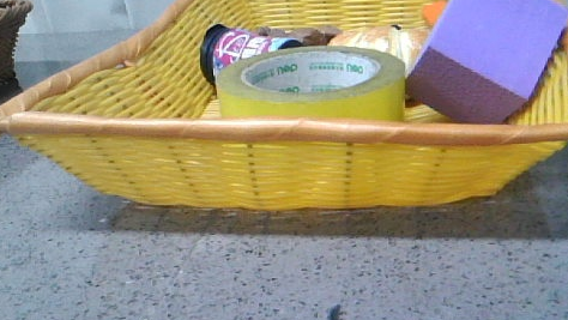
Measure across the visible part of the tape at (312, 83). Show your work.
Physical size ≈ 10.7 cm
Edges: (216, 81), (404, 84)
Size in the image = √((404 − 216)² + (84 − 81)²) = 188 px
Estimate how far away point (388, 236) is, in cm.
28.9
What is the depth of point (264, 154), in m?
0.278
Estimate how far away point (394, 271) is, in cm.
26.3
